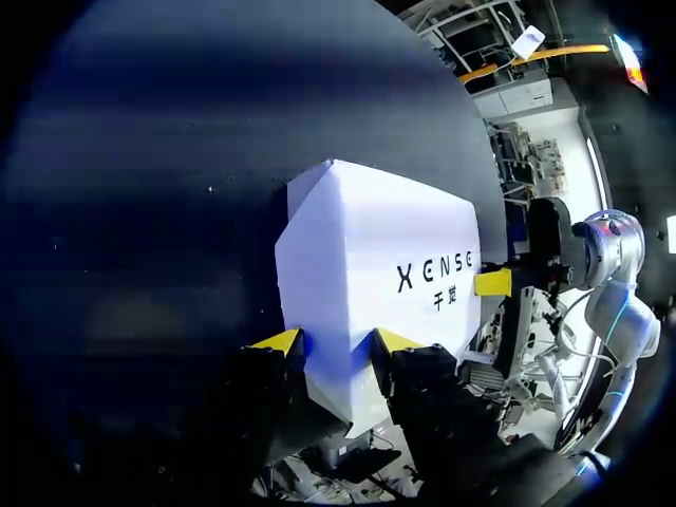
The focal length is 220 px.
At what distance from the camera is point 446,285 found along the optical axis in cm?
14.8

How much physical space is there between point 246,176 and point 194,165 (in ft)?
0.10

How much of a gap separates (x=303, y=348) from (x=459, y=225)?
0.508 feet

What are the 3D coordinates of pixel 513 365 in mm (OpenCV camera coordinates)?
(1110, 752, 947)

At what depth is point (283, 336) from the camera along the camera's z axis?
99 millimetres

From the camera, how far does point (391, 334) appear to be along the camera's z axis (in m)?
0.09

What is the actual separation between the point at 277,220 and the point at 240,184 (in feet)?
0.10

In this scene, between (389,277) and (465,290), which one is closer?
(389,277)

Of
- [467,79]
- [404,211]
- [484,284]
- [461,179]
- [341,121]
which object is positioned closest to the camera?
[404,211]

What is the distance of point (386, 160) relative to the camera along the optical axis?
0.18 m

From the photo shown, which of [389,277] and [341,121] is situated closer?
[389,277]

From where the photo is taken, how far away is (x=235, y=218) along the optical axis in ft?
0.35

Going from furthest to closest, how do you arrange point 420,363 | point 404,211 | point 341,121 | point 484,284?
point 484,284 → point 341,121 → point 404,211 → point 420,363

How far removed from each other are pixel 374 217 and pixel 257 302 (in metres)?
0.07

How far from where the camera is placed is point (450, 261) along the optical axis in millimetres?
154

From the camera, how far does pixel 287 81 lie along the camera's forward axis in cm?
12.7

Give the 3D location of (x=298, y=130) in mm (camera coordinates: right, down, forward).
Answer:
(-27, -78, 132)

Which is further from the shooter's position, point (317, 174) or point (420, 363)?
point (317, 174)

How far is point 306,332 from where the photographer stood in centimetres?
11.0

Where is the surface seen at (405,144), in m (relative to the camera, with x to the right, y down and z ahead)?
(0.068, -0.108, 0.207)

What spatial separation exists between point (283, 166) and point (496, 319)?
3874 millimetres

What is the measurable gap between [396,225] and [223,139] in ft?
0.35

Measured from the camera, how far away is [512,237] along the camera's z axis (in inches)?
130.85
